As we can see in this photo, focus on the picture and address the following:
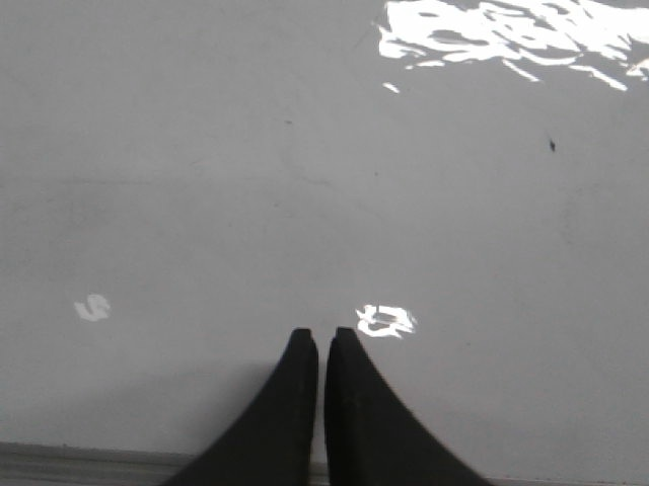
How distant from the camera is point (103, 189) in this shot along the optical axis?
0.148 meters

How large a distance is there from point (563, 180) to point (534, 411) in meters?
0.066

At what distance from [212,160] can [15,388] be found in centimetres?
8.5

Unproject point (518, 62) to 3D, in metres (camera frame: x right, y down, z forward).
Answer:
(0.058, -0.048, 0.151)

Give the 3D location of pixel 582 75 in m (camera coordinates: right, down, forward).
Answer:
(0.077, -0.044, 0.150)

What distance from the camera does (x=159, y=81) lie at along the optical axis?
15.0 centimetres

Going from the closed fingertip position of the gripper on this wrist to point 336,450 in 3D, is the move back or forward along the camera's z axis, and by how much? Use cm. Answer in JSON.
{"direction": "back", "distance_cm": 2.6}

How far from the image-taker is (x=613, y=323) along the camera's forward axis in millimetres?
143

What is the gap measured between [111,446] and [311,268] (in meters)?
0.074

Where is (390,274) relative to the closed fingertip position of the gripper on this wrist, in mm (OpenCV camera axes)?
(19, -18, 28)

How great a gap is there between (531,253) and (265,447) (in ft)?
0.342

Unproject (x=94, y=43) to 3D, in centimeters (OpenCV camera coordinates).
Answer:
(-6.9, -5.4, 15.1)

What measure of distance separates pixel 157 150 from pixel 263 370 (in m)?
0.071

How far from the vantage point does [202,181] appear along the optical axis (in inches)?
5.81

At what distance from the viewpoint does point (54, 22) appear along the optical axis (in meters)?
0.151

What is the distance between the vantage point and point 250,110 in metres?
0.149

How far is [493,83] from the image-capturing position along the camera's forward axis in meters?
0.149

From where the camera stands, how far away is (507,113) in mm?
148

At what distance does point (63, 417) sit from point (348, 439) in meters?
0.105

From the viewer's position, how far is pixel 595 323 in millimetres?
143

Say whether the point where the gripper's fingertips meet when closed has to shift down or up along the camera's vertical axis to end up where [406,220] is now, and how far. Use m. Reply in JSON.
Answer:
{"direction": "up", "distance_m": 0.034}

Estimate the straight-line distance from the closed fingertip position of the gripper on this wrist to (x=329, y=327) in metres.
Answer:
0.028
